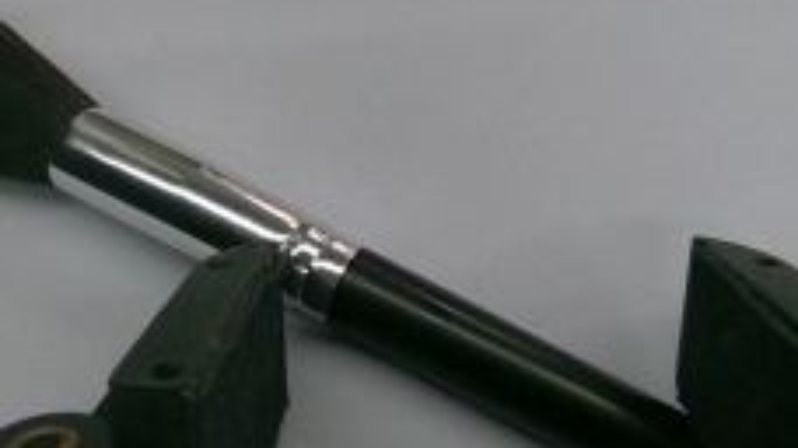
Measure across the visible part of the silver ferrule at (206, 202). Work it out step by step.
Actual size ≈ 1.3 cm
Edges: (182, 251), (221, 173)
Size in the image = sqrt((221 - 182)^2 + (251 - 173)^2) = 87 px
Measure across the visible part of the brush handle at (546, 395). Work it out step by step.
Actual size ≈ 1.2 cm
Edges: (527, 433), (567, 356)
Size in the image = sqrt((567 - 527)^2 + (433 - 356)^2) = 87 px
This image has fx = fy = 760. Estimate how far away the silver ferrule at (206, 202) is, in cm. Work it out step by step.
Depth = focal length * actual size / size in the image = 760 * 1.3 / 87 = 11.4 cm
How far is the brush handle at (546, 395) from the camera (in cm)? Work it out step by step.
Depth = focal length * actual size / size in the image = 760 * 1.2 / 87 = 10.5 cm
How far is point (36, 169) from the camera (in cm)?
10.9
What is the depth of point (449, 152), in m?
0.125
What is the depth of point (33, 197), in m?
0.116
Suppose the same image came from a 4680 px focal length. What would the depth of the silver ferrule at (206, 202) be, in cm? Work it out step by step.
Depth = focal length * actual size / size in the image = 4680 * 1.3 / 87 = 69.9 cm
